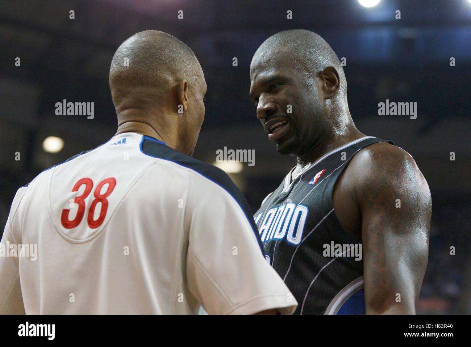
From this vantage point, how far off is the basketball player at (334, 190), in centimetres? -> About 139 cm
